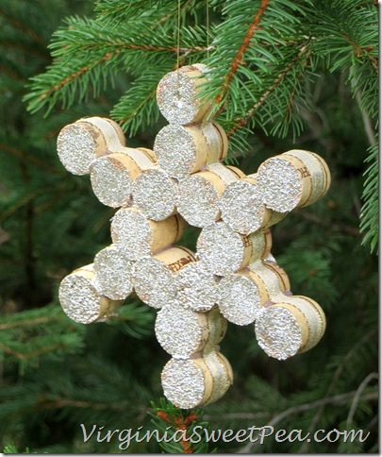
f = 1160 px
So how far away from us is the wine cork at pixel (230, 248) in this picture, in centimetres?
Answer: 50.9 centimetres.
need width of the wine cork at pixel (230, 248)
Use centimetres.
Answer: 2.1 centimetres.
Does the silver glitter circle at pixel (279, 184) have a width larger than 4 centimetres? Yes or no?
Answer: No.
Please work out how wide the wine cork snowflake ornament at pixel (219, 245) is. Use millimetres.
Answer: 129 millimetres.
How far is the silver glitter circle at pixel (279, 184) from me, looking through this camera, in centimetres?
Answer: 49.5 centimetres.
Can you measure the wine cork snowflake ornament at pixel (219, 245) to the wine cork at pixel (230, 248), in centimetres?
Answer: 0.5 centimetres.
